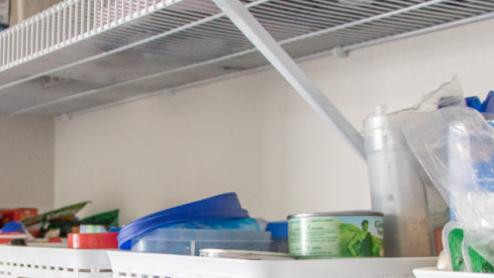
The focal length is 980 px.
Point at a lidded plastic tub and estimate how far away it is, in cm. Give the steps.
Location: (201, 240)
Edges: (133, 243), (269, 239)
Span in pixels = sqrt((269 - 133)^2 + (243 - 239)^2) = 136 px
Physical span: about 11.7 cm
Depth = focal length * physical span / span in pixels = 980 * 11.7 / 136 = 84.3 cm
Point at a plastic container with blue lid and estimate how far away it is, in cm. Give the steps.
Location: (191, 219)
Edges: (120, 231), (246, 210)
Span in pixels = sqrt((246 - 120)^2 + (231 - 210)^2) = 128 px
Physical span: about 11.2 cm
Depth = focal length * physical span / span in pixels = 980 * 11.2 / 128 = 85.8 cm
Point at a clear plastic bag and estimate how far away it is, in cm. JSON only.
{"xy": [480, 190], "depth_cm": 65.4}
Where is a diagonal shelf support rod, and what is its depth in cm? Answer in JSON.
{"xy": [286, 65], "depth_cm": 81.6}
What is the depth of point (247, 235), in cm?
84.4
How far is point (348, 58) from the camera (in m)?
1.037
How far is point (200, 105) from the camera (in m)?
1.266
